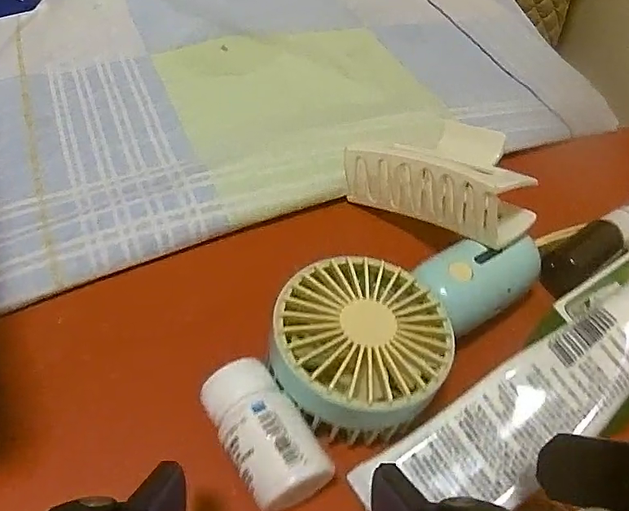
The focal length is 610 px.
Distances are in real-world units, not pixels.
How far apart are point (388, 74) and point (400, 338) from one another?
0.209 metres

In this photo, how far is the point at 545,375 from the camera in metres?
0.200

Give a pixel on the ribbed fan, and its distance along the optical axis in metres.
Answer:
(363, 348), 0.198 metres

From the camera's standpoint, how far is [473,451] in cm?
19.5

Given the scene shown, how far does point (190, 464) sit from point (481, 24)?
1.249 ft

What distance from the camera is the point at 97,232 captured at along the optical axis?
0.250 m

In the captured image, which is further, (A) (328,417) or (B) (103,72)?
(B) (103,72)

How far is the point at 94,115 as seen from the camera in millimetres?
298

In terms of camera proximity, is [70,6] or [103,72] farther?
[70,6]

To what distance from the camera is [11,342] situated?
0.216m

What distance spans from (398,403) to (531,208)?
0.545 ft

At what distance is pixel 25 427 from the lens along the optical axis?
19.5 centimetres

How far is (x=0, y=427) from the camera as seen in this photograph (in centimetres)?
19.3

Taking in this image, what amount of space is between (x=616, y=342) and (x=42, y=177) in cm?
25.3

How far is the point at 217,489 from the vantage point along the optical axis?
19.3 cm

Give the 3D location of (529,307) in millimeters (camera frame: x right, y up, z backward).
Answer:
(98, -22, -264)

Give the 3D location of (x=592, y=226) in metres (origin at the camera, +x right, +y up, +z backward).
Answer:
(0.136, 0.017, -0.276)

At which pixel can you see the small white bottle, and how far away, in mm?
(266, 434), 181 mm

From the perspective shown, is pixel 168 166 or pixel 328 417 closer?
pixel 328 417
